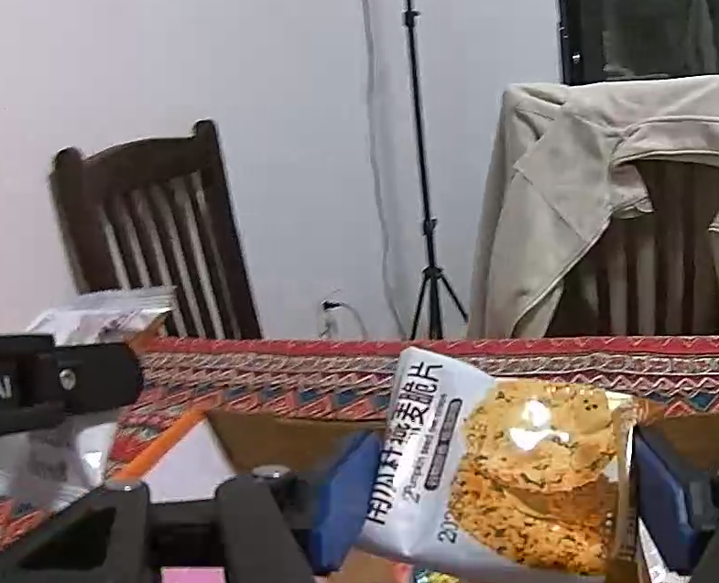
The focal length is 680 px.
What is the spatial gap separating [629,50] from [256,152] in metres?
1.121

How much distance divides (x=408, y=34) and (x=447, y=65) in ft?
0.451

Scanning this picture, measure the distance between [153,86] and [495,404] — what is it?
108.8 cm

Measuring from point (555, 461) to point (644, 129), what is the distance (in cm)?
101.6

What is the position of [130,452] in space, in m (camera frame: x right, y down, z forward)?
(-0.188, 0.127, 0.518)

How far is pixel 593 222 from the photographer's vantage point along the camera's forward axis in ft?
3.472

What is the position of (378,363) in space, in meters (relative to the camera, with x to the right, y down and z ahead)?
(0.017, 0.066, 0.621)

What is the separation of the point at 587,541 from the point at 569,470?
0.015 metres

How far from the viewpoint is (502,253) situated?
111.6 cm

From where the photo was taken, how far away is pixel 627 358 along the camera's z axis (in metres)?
0.545

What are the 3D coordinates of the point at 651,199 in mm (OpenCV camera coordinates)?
(480, -154, 1048)

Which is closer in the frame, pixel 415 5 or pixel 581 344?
pixel 581 344

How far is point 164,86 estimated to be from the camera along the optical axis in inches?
43.90

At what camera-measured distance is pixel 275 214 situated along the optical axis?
1447 millimetres

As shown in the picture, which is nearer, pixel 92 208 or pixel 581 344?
pixel 581 344

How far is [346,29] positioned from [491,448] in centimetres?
172.4

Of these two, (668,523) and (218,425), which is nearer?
(668,523)

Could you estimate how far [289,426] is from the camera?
1.297 ft

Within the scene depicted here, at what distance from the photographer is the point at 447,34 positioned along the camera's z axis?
1713 mm

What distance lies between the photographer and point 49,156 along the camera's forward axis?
0.883 metres

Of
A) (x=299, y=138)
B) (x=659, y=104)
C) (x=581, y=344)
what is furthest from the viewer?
(x=299, y=138)

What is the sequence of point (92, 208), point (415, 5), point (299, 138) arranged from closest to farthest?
point (92, 208)
point (299, 138)
point (415, 5)

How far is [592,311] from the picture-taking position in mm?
1146
